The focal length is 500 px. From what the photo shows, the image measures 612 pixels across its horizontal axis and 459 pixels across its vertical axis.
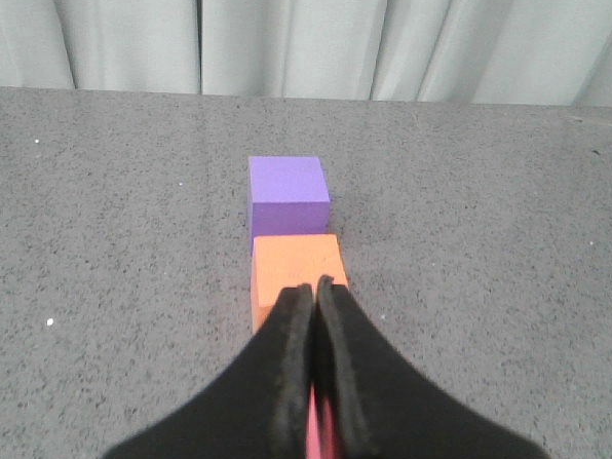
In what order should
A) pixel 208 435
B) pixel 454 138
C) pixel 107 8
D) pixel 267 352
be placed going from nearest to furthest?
pixel 208 435 < pixel 267 352 < pixel 107 8 < pixel 454 138

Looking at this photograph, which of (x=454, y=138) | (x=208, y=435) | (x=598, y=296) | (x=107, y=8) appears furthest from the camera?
(x=454, y=138)

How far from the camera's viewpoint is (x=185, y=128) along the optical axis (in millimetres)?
545

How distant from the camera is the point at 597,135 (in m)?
0.62

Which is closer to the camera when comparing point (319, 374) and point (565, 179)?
point (319, 374)

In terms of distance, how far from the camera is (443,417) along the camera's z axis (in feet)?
0.22

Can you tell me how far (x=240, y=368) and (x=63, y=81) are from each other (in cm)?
59.1

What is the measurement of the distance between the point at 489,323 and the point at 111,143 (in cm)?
39.4

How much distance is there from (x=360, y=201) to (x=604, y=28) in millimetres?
404

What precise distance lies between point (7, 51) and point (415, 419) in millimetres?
622

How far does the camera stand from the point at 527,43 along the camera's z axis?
2.035 ft

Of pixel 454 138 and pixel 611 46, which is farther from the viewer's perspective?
pixel 611 46

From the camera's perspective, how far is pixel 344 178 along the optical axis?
1.670 ft

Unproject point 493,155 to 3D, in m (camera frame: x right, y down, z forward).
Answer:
(0.212, -0.084, 0.566)

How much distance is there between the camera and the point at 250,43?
577 millimetres

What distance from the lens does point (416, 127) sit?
0.59 m

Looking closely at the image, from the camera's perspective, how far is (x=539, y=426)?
0.34 metres

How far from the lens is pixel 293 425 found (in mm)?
70

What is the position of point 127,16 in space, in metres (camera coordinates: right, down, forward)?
(-0.192, -0.229, 0.538)

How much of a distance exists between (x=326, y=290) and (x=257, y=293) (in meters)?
0.21

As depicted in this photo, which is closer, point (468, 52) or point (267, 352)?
point (267, 352)

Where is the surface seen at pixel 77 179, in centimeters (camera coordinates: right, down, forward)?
(-21.1, -4.7, 46.9)

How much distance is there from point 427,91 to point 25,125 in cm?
46.2
